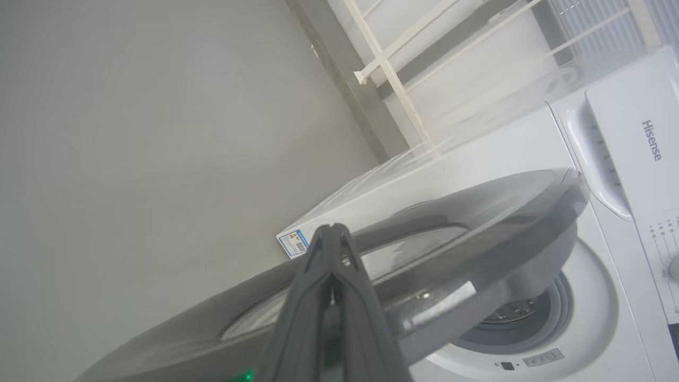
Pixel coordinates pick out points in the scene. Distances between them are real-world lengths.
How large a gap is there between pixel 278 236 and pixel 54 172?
0.507m

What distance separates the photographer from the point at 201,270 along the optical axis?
0.603 m

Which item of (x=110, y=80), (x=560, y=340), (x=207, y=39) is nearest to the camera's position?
(x=560, y=340)

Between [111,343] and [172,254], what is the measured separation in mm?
188

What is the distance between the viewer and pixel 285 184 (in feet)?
2.767

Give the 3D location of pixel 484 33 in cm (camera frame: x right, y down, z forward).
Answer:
(52.3, -54.8, 92.2)

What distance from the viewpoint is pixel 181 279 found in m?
0.570

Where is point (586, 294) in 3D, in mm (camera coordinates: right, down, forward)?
(403, 181, 406)

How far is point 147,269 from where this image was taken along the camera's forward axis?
1.757ft

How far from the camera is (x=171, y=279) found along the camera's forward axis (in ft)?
1.829

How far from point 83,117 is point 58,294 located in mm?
364

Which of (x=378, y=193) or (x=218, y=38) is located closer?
(x=378, y=193)

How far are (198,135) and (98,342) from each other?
0.501m

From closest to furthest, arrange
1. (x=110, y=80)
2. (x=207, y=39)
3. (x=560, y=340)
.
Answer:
(x=560, y=340), (x=110, y=80), (x=207, y=39)

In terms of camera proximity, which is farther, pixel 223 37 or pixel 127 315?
pixel 223 37

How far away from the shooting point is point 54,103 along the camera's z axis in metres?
0.509

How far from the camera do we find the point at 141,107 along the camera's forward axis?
62.8 centimetres

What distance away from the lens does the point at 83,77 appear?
55.7 cm

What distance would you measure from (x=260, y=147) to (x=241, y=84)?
22.7 centimetres

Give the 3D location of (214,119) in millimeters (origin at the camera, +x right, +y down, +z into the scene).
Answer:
(-370, -192, 756)

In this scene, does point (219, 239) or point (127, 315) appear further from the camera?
point (219, 239)

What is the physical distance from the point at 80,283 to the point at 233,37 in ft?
2.736

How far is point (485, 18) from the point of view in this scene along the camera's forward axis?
0.900 meters
